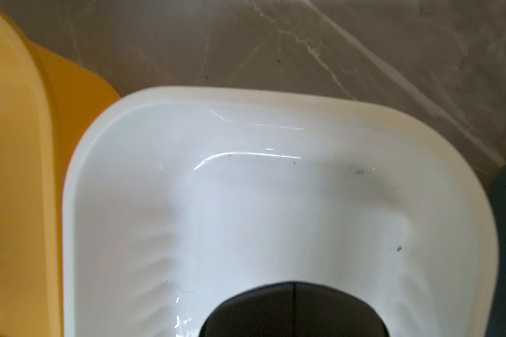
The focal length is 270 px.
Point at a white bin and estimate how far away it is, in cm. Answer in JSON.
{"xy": [229, 192], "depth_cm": 16.2}
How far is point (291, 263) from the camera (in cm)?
16.2
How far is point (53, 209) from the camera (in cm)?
11.4
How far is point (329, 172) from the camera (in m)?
0.152
